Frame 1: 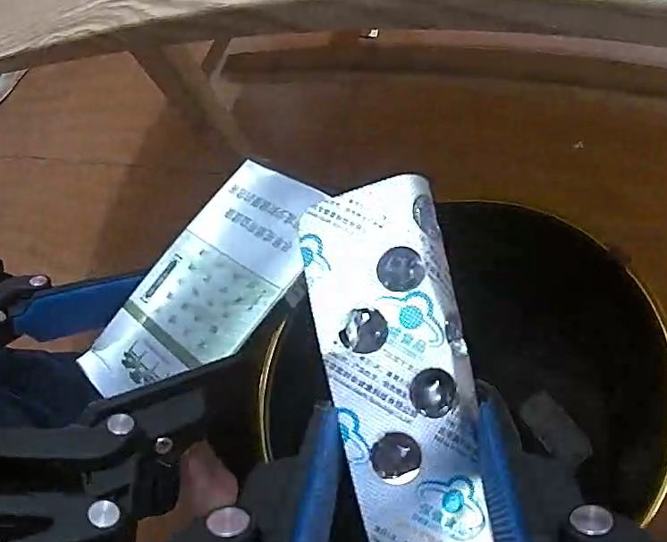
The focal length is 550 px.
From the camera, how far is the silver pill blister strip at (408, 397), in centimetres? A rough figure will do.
12

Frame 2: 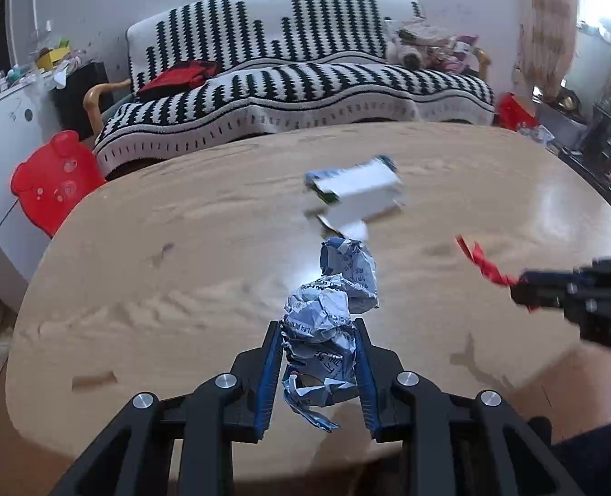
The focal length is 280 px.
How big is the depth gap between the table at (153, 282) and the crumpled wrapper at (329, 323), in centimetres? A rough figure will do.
17

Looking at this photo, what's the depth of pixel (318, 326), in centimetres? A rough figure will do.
10

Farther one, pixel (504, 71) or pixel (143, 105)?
pixel (504, 71)

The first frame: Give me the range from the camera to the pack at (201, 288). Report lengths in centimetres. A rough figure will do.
18

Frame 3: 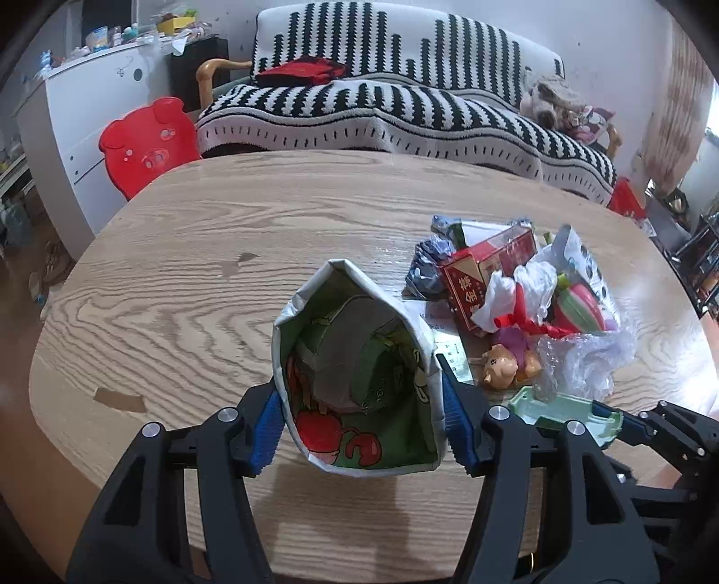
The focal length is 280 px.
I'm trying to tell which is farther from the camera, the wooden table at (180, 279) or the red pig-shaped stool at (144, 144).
red pig-shaped stool

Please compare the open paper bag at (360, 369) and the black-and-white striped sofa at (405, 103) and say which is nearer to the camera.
open paper bag

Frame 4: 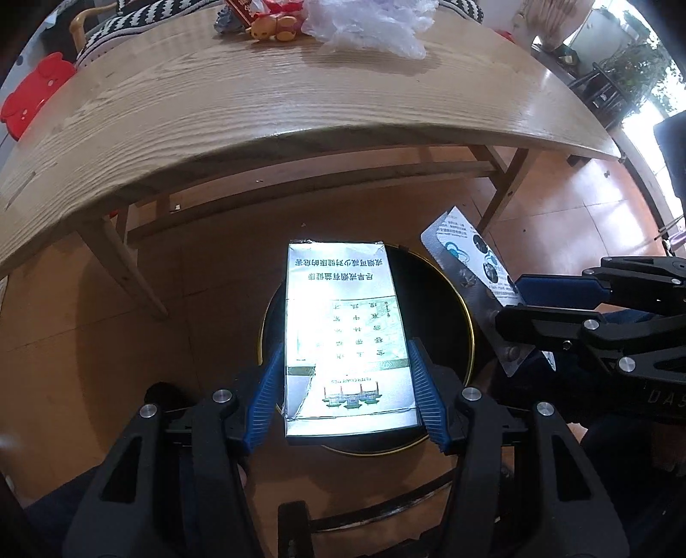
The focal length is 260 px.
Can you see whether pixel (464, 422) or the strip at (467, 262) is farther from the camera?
strip at (467, 262)

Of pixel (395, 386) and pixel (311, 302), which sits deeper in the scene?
pixel (311, 302)

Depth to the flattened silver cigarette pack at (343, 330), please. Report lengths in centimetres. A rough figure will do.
12

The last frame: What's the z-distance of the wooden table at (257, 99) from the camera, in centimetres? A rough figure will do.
12

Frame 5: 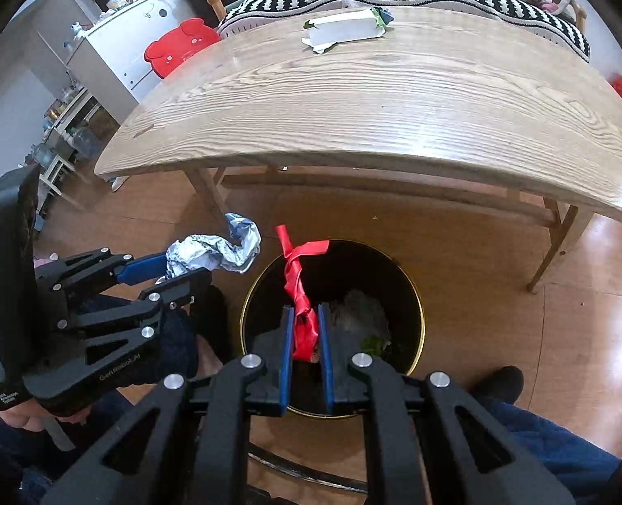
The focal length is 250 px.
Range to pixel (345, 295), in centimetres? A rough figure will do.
49

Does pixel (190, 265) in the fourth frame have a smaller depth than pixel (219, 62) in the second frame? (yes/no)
yes

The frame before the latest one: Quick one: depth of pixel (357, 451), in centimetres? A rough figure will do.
23

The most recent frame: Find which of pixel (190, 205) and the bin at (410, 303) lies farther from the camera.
pixel (190, 205)

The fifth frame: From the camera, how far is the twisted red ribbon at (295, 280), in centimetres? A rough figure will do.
14

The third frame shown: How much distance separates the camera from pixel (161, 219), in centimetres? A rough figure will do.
30

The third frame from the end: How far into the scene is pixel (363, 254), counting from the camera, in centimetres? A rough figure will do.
27

